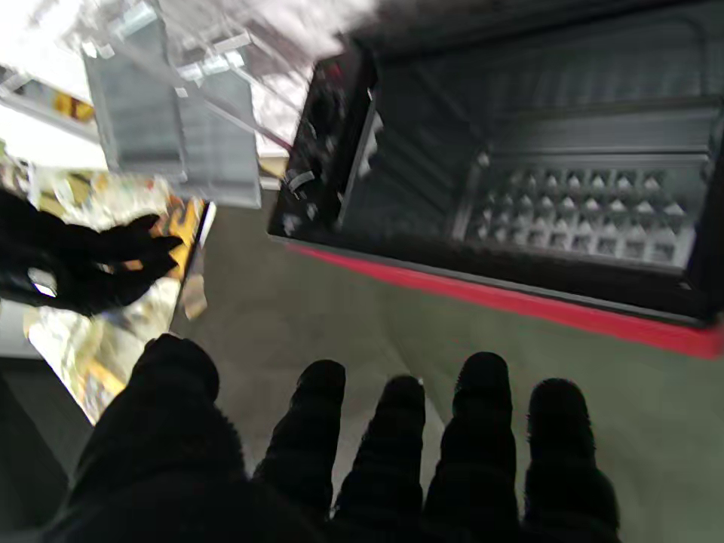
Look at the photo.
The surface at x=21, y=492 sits 3.500m from the camera.
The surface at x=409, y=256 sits 0.280m from the camera.
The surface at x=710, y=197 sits 0.179m from the camera.
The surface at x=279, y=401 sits 0.817m from the camera.
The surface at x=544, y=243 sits 0.399m from the camera.
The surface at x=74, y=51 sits 0.588m from the camera.
